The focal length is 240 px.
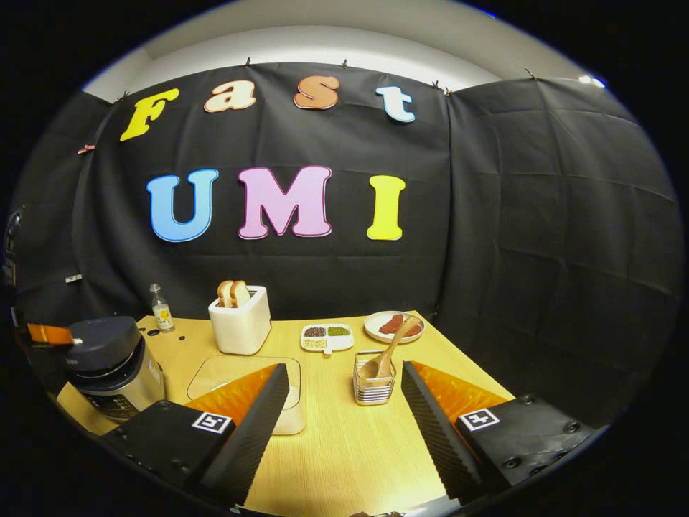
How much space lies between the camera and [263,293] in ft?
2.20

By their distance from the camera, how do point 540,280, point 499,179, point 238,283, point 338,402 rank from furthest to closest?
1. point 499,179
2. point 540,280
3. point 238,283
4. point 338,402

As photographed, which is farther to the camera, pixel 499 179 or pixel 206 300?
pixel 499 179

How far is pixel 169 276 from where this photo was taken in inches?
28.15

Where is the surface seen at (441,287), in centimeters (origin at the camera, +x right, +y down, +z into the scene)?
(49.9, 16.8, 110.7)

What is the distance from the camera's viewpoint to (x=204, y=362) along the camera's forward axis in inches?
18.65

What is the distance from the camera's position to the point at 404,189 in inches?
38.36

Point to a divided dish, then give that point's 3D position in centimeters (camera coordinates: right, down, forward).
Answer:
(326, 336), at (-5.3, 26.4, 65.1)

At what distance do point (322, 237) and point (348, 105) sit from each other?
70.9 cm

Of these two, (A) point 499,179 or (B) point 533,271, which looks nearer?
(B) point 533,271

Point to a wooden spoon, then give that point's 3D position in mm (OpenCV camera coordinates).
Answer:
(386,354), at (79, 203, 391)

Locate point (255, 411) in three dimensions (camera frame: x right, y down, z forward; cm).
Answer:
(-4.1, 7.9, 7.7)

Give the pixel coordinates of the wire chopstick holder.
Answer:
(374,388)

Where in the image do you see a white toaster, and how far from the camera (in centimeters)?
(242, 325), 52.1 centimeters

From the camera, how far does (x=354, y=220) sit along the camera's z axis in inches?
35.92

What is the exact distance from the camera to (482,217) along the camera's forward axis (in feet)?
3.21

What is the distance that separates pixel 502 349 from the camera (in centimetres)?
81.2

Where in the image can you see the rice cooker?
[112, 366]

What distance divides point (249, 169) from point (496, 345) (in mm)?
1368

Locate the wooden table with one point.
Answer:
[350, 445]

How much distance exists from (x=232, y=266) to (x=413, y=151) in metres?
0.99

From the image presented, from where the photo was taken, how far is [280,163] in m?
0.78

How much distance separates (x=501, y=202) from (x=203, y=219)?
4.266ft
